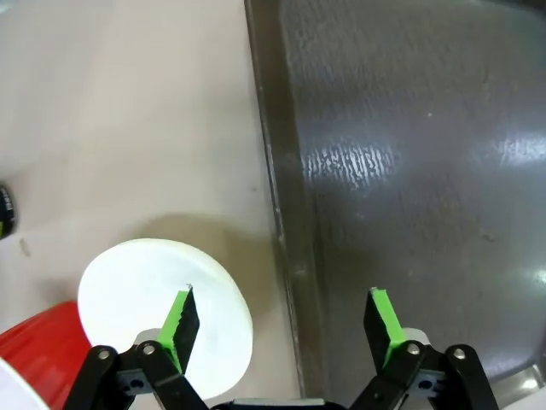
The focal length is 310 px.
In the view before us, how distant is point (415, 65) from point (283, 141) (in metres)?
0.098

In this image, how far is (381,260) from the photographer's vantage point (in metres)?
0.196

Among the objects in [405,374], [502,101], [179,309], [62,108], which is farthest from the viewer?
[62,108]

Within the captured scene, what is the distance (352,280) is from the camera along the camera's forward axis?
0.200 m

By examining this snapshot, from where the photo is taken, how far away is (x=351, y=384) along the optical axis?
8.77 inches

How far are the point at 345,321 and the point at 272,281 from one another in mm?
60

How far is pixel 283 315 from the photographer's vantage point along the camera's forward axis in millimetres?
212

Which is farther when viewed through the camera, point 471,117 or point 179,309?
point 471,117

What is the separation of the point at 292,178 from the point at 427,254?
0.107 m

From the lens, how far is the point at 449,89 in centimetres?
16.7

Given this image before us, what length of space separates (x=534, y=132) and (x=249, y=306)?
25.2cm

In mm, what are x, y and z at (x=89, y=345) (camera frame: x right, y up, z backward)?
(-145, -106, -197)

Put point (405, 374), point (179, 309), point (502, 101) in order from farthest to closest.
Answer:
point (502, 101) → point (179, 309) → point (405, 374)

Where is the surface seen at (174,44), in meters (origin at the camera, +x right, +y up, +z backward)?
(-0.064, 0.108, -0.174)

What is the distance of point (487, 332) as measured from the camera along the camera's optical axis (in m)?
0.208

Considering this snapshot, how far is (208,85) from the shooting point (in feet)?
0.590

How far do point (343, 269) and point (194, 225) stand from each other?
0.337 feet

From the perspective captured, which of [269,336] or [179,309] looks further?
[269,336]

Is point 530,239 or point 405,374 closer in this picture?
point 405,374

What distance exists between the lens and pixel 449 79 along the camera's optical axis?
16.6 cm

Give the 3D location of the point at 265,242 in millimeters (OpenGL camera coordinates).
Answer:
(-5, -20, -200)

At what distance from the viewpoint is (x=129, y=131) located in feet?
0.616

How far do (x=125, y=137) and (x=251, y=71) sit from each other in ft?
0.309
